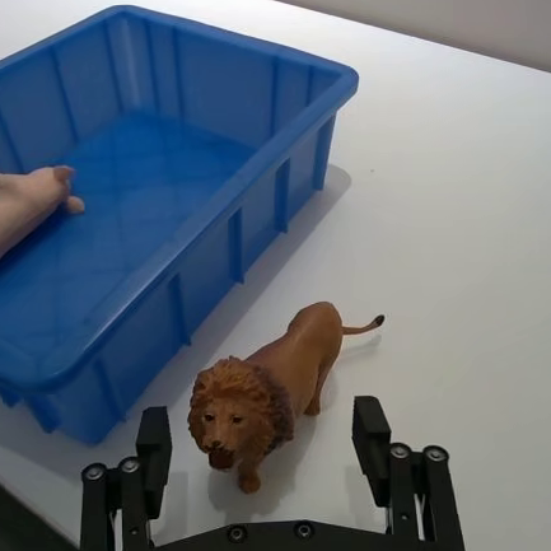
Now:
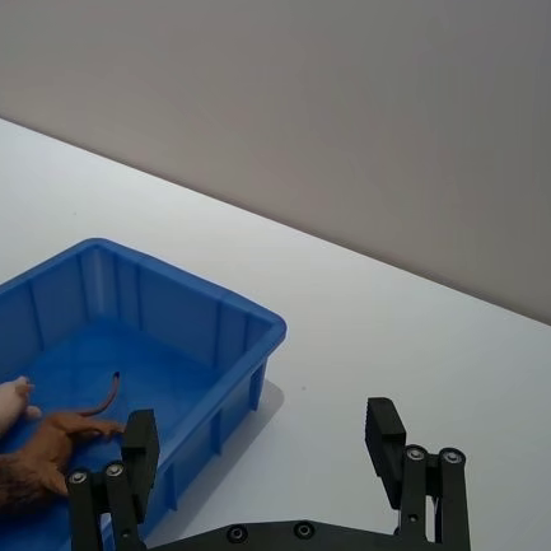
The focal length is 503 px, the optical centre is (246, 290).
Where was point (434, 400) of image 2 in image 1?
[526, 178]
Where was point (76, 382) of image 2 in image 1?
[118, 171]
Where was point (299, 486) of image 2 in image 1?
[377, 261]
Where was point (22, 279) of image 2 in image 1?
[42, 45]
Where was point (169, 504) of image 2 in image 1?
[236, 277]
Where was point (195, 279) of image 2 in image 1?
[243, 38]
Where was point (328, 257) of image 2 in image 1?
[391, 45]
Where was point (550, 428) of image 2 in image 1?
out of view
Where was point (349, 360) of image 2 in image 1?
[423, 143]
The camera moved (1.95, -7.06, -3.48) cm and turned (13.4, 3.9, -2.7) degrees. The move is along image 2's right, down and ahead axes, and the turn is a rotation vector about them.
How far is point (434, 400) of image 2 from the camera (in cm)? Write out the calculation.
In image 1: (526, 178)
Lens distortion: small
Without the rotation = (526, 178) rotated by (-13.4, -3.9, 2.7) degrees = (479, 311)
Shift in y = 311 - 400 = -89 px
Pixels from centre = 311 - 290 = 21 px
Depth = (focal length × move down - pixels from centre × move ahead) / shift = (503 × (-7.06) - 21 × (-3.48)) / (-89) = (-3551.18 - (-73.08)) / (-89) = -3478.1 / (-89) = 39.1 cm
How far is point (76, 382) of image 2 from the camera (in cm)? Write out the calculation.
In image 1: (118, 171)
Lens distortion: small
Without the rotation = (118, 171) rotated by (-13.4, -3.9, 2.7) degrees = (88, 283)
Shift in y = 283 - 382 = -99 px
Pixels from centre = 283 - 290 = -7 px
Depth = (focal length × move down - pixels from centre × move ahead) / shift = (503 × (-7.06) - (-7) × (-3.48)) / (-99) = (-3551.18 - 24.36) / (-99) = -3575.54 / (-99) = 36.1 cm
